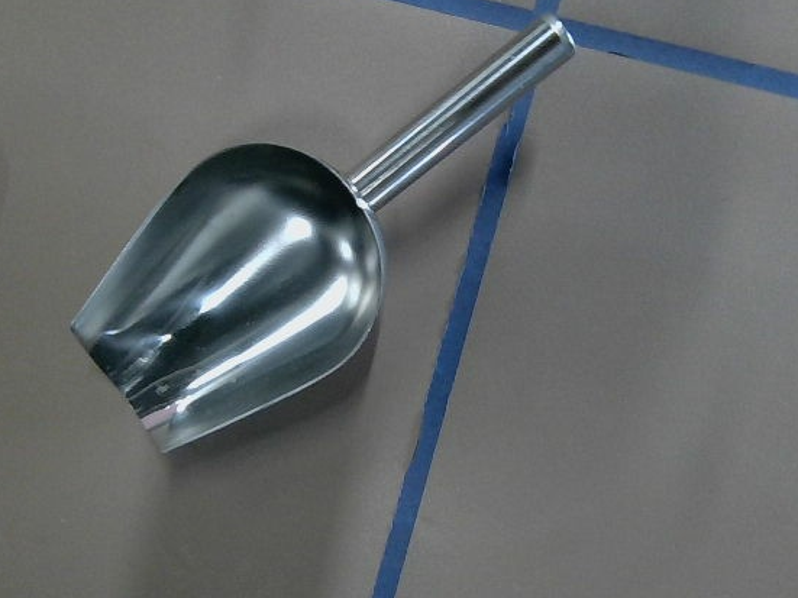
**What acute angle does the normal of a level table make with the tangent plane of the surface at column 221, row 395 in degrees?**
73 deg

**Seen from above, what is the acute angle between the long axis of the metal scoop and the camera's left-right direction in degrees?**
38 deg

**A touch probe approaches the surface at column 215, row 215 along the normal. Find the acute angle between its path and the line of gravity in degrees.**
22 deg

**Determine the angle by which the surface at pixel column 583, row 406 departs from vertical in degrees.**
90 deg

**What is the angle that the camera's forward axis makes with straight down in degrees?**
3 deg

